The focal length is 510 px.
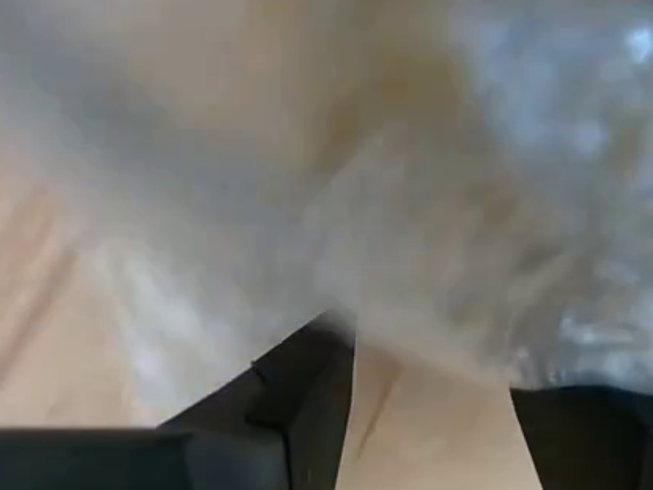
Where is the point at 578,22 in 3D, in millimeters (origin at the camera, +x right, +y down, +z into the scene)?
(58, -51, 111)

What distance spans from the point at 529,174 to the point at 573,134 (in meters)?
0.014

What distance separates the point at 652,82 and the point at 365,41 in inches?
2.69

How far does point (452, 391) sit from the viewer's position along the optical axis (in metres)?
0.116

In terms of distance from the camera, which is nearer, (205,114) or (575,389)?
(575,389)

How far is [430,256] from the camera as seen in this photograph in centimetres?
11.5

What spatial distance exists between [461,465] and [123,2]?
5.12 inches

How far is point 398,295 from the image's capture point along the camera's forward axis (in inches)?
4.57

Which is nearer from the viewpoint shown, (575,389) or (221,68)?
(575,389)

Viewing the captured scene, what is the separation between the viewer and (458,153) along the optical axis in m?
0.113

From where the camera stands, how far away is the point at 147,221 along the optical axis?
0.385 feet

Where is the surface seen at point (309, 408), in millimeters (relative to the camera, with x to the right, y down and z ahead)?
(-2, 21, 66)

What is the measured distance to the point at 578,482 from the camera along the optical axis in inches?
2.74

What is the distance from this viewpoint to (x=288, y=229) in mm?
117

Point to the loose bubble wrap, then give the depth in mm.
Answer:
[398, 252], 116 mm

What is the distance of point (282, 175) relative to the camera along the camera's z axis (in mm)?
117
